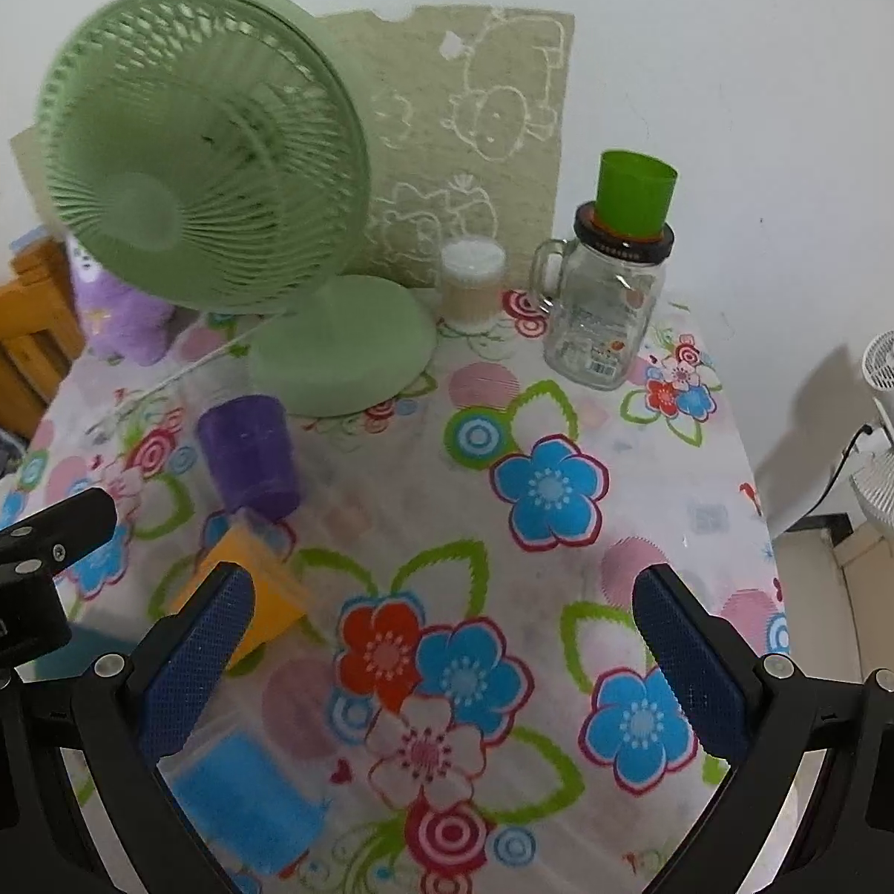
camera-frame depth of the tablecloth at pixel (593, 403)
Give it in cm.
36.7 cm
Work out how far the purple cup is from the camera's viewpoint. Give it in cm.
28.1 cm
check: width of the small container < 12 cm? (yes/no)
Yes
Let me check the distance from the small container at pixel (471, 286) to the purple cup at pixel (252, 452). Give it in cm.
22.3 cm
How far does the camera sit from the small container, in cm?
37.3 cm
